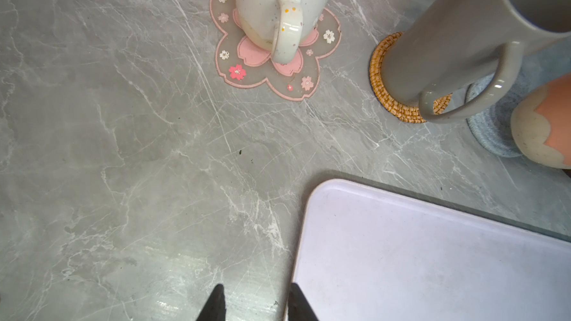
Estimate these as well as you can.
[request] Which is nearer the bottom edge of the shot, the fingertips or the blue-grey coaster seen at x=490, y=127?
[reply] The fingertips.
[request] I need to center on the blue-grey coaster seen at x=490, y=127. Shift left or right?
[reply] Right.
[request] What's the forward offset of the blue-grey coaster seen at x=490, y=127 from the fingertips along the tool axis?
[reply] 0.193 m.
